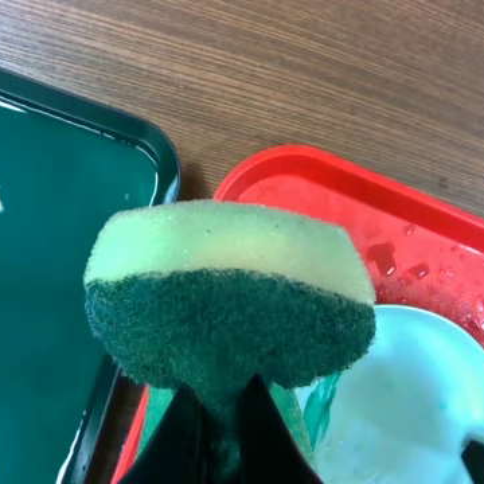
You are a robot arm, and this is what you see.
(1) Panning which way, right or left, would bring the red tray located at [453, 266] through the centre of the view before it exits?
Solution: right
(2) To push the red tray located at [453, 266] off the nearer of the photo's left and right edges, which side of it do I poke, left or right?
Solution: left
